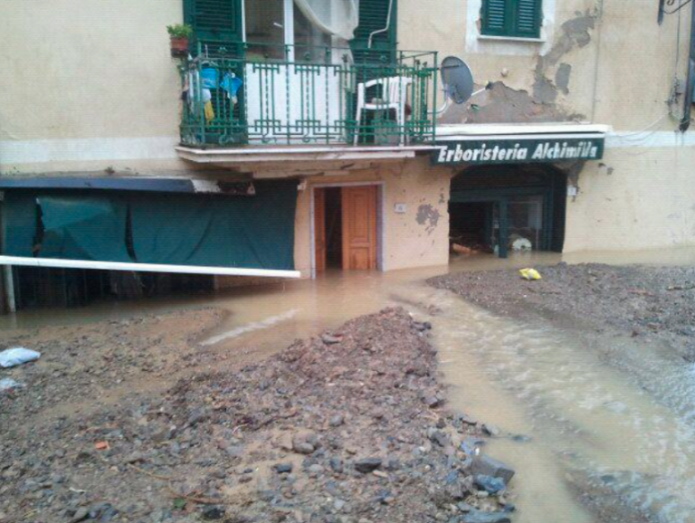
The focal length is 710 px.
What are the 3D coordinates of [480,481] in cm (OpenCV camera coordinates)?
(101, 167, 535)

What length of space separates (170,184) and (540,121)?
6.70 meters

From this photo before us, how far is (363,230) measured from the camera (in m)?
12.2

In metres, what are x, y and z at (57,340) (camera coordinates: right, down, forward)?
(-3.47, 0.95, 8.45)

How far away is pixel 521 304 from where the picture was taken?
1002cm

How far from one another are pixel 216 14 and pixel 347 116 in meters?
2.36

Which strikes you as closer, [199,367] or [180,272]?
[199,367]

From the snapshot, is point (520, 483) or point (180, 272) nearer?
point (520, 483)

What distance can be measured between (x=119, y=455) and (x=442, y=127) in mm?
7894

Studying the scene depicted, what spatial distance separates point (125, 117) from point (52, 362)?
3.98 metres

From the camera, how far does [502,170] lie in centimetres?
1346

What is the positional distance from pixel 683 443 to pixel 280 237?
650cm

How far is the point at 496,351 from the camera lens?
838cm

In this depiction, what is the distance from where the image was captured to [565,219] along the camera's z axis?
13.3m

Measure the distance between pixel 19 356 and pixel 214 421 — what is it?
2.88 meters

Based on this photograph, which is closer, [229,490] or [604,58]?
[229,490]

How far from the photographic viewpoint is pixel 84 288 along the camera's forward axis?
34.0 feet

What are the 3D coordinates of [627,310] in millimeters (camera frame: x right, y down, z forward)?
(3817, 672, 9609)

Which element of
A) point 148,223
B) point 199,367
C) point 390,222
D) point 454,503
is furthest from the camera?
point 390,222

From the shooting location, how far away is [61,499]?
4.91m

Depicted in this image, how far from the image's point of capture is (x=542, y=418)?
663 cm

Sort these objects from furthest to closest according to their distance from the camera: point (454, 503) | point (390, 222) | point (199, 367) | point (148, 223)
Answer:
point (390, 222), point (148, 223), point (199, 367), point (454, 503)

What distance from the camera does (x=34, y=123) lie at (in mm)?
9641
